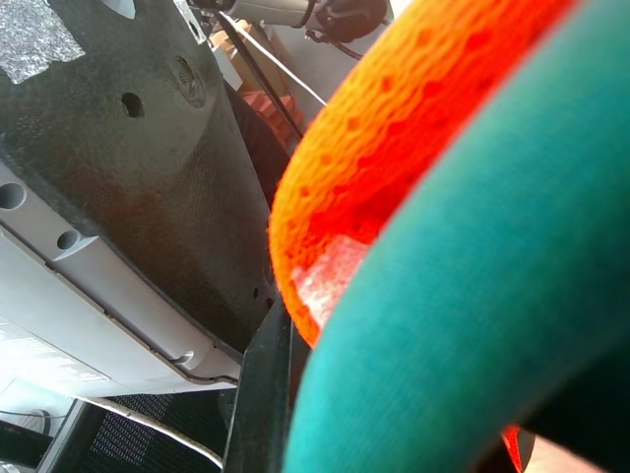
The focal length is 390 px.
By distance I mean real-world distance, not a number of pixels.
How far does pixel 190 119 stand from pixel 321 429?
0.562ft

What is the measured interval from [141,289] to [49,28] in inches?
3.95

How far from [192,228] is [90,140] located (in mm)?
63

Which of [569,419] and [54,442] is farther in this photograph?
[54,442]

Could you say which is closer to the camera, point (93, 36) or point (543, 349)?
point (543, 349)

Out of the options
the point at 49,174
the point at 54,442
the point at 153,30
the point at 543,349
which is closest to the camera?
the point at 543,349

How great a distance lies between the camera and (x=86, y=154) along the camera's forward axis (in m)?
0.137

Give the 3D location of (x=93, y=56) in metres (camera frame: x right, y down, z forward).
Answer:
(-0.081, -0.067, 0.144)

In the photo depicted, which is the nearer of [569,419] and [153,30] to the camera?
[569,419]

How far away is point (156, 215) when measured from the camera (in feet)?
0.541

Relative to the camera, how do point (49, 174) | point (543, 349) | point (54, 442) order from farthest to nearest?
1. point (54, 442)
2. point (49, 174)
3. point (543, 349)

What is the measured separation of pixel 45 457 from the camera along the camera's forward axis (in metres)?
0.254

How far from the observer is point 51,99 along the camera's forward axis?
0.420 ft

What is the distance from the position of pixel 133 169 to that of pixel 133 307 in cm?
5.8

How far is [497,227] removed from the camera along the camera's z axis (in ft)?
0.164

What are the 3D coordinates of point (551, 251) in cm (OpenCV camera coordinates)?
(3.0, 0.2, 4.7)

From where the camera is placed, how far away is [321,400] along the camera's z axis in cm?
6.1

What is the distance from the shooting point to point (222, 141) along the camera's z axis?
22.9 centimetres

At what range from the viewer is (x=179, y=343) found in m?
0.190

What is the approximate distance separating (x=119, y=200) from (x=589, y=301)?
0.149 metres

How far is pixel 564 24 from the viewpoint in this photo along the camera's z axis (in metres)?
0.052

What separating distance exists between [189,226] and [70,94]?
0.243 ft

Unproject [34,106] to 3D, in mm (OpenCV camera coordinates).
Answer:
(-88, -42, 124)
